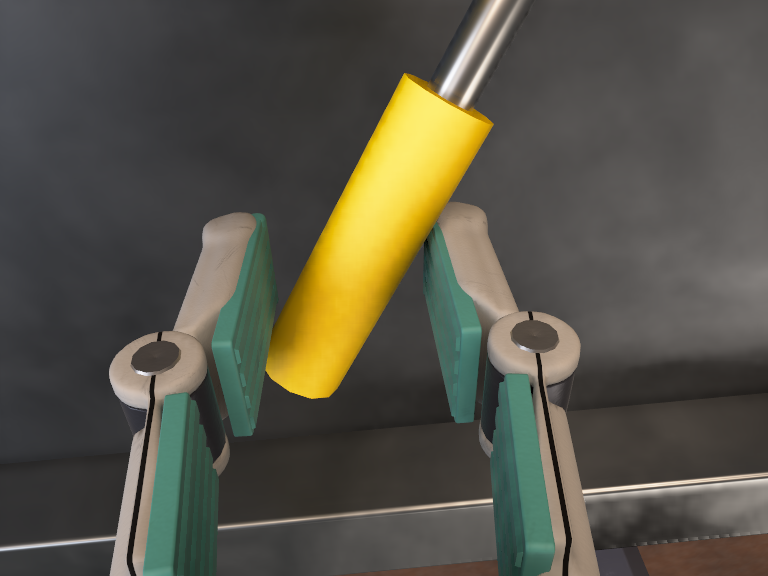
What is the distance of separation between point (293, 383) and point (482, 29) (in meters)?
0.081

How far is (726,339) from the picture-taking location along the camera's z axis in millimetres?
204

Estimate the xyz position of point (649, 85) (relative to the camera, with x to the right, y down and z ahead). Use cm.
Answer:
(6.4, -4.9, 15.1)

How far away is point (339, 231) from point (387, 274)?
0.013 meters

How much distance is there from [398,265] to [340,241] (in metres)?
0.013

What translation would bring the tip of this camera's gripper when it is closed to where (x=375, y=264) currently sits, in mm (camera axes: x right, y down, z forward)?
(6, -5, -9)

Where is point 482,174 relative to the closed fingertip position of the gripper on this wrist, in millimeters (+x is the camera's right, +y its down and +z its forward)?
(33, -30, 26)

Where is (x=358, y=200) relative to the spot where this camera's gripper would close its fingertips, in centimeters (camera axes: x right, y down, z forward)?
(0.3, -1.8, -1.2)

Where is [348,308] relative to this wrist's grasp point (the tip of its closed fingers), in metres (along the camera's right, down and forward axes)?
(0.000, 0.004, -0.005)

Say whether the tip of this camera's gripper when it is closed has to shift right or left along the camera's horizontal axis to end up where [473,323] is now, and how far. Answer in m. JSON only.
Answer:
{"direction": "right", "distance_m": 0.023}

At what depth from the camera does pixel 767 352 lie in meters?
0.209

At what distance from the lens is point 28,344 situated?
18.6 cm

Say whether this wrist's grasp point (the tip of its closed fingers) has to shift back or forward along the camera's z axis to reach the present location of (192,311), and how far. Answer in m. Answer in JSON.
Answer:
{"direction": "back", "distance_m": 0.024}

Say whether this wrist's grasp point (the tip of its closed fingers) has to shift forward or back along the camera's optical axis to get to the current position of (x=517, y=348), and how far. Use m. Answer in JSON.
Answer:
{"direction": "back", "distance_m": 0.035}

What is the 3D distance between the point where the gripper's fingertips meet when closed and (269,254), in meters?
0.021

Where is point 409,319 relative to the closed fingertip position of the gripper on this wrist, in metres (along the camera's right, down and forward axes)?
(0.015, 0.009, 0.054)

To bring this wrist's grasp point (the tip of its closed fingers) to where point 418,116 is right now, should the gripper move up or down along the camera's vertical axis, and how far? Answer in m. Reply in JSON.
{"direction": "up", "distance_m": 0.032}

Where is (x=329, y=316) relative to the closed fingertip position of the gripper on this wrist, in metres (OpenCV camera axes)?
(-0.004, 0.006, -0.005)

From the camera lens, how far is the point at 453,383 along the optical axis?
0.115 m

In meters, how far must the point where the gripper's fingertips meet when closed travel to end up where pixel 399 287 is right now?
0.048
